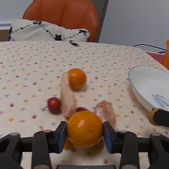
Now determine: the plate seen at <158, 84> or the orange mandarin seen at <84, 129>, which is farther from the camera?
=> plate
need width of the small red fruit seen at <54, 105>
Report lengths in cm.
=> 2.1
